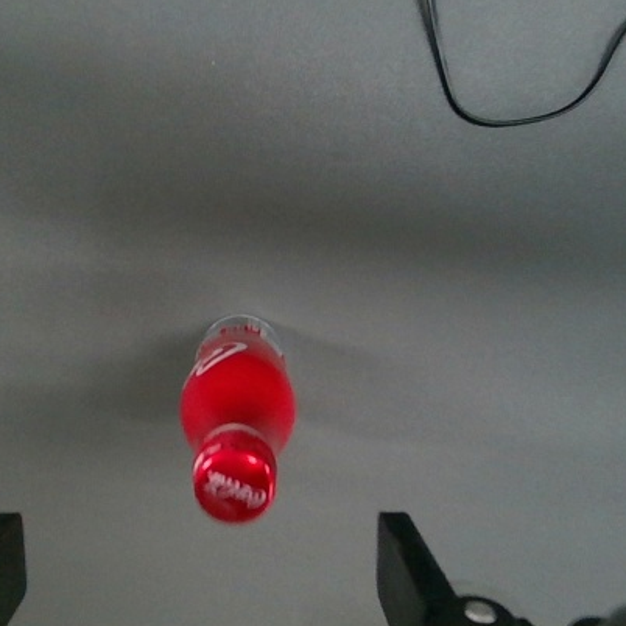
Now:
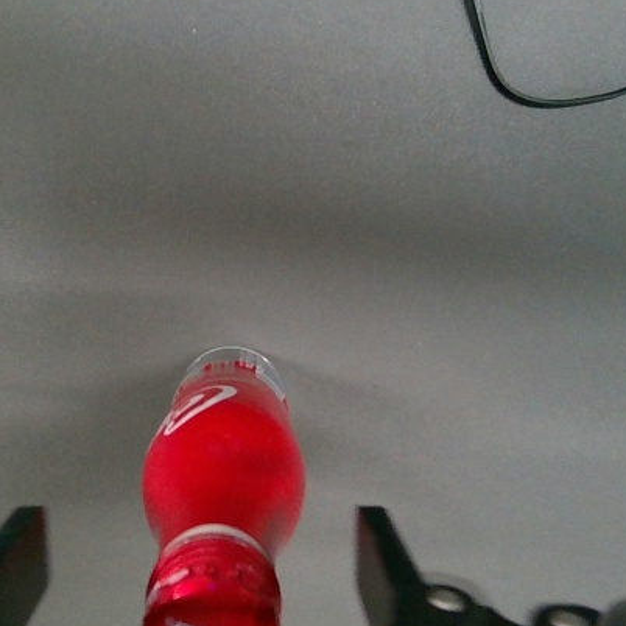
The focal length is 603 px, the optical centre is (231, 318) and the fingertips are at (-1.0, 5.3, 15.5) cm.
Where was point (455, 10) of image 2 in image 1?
[422, 48]
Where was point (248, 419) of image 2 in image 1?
[256, 364]
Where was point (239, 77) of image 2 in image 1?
[248, 99]
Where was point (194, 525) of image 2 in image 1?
[220, 425]
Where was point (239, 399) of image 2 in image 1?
[249, 352]
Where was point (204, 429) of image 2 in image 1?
[225, 370]
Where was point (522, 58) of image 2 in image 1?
[475, 87]
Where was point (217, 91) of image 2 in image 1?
[230, 110]
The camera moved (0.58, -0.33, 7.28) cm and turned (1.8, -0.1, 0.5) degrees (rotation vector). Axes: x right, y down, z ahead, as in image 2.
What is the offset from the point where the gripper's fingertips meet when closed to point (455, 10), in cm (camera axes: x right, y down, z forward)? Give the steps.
Same point in image 1: (422, 48)
Lens distortion: small
Corrected for the turn = (422, 48) rotated by (-1.8, 0.1, -0.5) degrees = (418, 69)
Shift in y = 69 - 10 = 59 px
Pixels from centre = 69 - 318 = -249 px
Depth = (focal length · move down - pixels from centre · move ahead) / shift = (603 · (-0.33) - (-249) · 7.28) / 59 = (-198.99 - (-1812.72)) / 59 = 1613.73 / 59 = 27.4 cm
Right of the camera ≈ 10.3 cm
Down from the camera ≈ -14.2 cm
Offset = (right, down, depth) - fingertips = (10.3, -14.2, 27.4) - (-1.0, 5.3, 15.5) = (11.3, -19.5, 11.9) cm
Is that point where the fingertips would close? no
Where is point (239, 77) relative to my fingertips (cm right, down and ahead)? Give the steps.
Same point in image 1: (248, 99)
Lens distortion: small
Corrected for the turn = (248, 99) rotated by (-1.8, 0.1, -0.5) degrees = (247, 120)
Shift in y = 120 - 77 = 43 px
Pixels from centre = 120 - 318 = -198 px
Depth = (focal length · move down - pixels from centre · move ahead) / shift = (603 · (-0.33) - (-198) · 7.28) / 43 = (-198.99 - (-1441.44)) / 43 = 1242.45 / 43 = 28.9 cm
Right of the camera = (x - centre x) · depth / focal length = (239 - 231) · 28.9 / 603 = 0.4 cm
Down from the camera = (y - centre y) · depth / focal length = (77 - 318) · 28.9 / 603 = -11.6 cm
Offset = (right, down, depth) - fingertips = (0.4, -11.6, 28.9) - (-1.0, 5.3, 15.5) = (1.4, -16.9, 13.4) cm
Is that point where the fingertips would close? no
